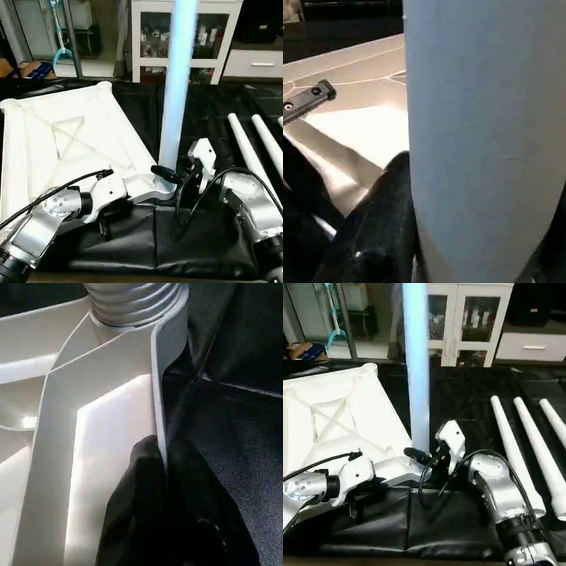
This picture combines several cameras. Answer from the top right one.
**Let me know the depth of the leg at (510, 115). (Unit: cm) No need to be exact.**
Roughly 5 centimeters from the viewpoint.

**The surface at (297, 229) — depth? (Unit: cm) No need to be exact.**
I'd say 18 centimeters.

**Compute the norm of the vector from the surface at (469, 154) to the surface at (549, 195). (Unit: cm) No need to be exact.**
Roughly 2 centimeters in a straight line.

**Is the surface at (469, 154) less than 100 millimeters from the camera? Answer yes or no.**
yes

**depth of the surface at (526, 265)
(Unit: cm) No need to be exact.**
It's about 7 centimeters away.

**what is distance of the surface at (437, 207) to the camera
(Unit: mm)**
Estimated at 61 millimeters.

